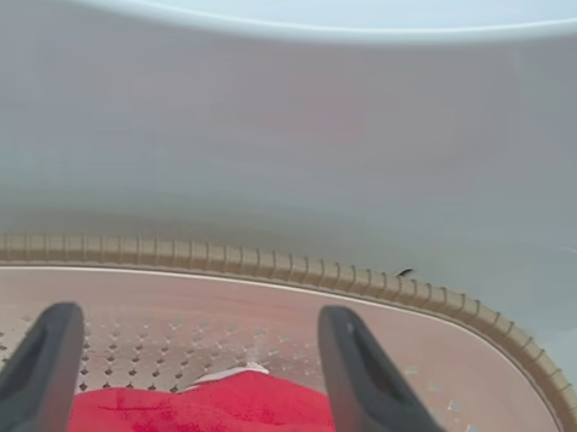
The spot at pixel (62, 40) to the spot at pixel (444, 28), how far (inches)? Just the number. 4.2
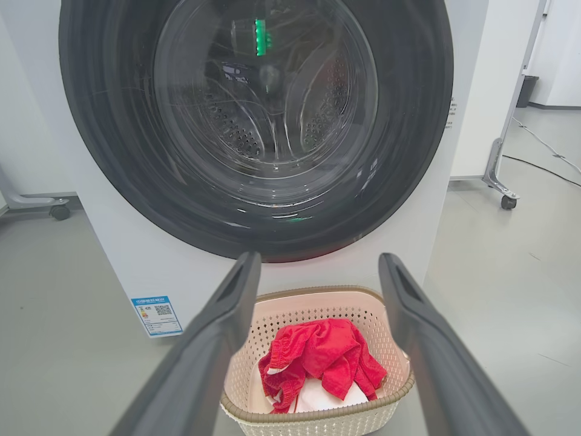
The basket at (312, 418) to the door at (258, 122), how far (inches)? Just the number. 16.3
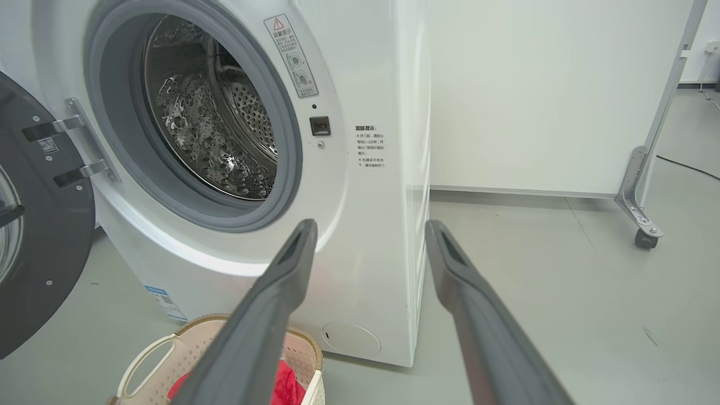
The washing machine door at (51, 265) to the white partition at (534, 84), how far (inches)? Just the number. 41.3
